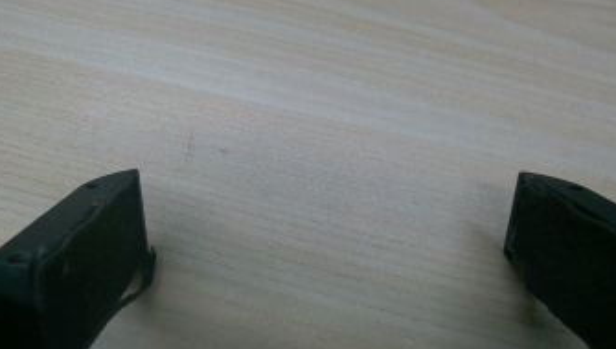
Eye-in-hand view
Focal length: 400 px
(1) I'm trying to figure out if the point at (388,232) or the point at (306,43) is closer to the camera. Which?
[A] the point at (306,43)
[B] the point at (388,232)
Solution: [B]
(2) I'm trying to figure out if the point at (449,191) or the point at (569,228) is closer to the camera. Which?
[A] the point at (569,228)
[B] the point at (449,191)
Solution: [A]
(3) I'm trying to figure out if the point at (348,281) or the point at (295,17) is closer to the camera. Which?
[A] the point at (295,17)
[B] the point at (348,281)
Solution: [B]
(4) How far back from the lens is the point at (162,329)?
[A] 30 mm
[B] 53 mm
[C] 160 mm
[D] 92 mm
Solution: [D]
